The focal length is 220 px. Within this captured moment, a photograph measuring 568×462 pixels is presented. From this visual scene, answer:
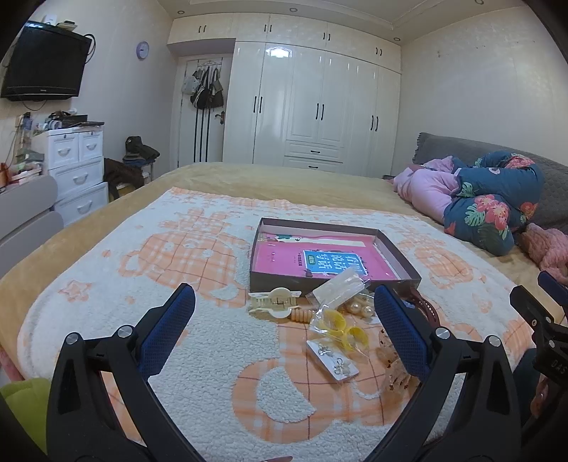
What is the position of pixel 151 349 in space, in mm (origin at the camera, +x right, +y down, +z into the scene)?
(-47, 44, 59)

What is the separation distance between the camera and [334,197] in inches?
37.94

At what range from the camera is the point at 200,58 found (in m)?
2.46

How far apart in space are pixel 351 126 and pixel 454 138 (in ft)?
4.64

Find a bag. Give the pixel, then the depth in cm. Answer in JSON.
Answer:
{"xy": [360, 307], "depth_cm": 29.0}

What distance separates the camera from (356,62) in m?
2.24

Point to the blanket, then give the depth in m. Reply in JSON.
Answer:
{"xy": [198, 391], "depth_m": 0.157}

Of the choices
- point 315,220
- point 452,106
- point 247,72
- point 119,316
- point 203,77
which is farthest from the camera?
point 203,77

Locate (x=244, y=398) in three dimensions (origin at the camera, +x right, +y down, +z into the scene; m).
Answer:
(-0.038, 0.164, 0.159)

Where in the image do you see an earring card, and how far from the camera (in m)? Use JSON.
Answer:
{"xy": [333, 359], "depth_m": 0.205}

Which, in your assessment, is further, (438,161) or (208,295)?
(438,161)

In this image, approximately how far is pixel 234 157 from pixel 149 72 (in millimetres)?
1662

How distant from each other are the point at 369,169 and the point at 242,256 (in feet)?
9.40

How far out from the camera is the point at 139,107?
1861mm

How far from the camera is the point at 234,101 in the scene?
2386 mm

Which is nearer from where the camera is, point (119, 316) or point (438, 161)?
point (119, 316)

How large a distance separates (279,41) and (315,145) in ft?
5.09

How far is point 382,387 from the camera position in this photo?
17.1 centimetres

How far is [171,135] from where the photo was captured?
9.551 feet

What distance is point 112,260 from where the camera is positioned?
0.31 meters

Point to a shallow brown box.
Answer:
(279, 282)
